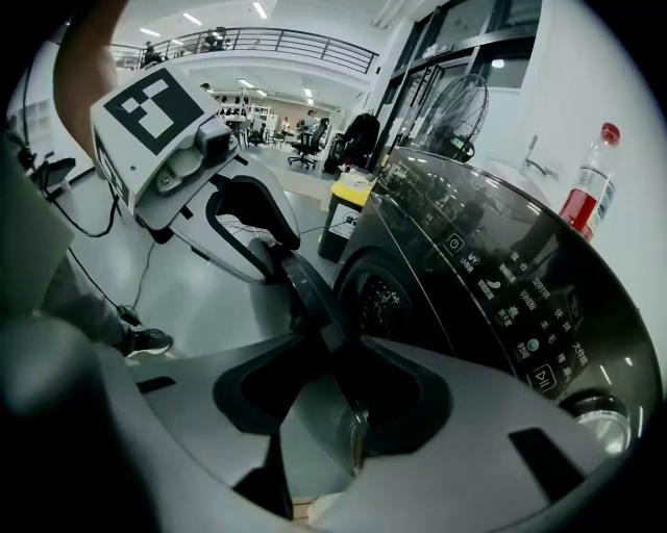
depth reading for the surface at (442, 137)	23 inches
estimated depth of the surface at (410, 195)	9 inches
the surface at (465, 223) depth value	5 inches
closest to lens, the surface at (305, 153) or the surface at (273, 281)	the surface at (273, 281)
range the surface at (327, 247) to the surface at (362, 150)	98 inches
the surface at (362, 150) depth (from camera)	100 inches
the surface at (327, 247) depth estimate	47 inches
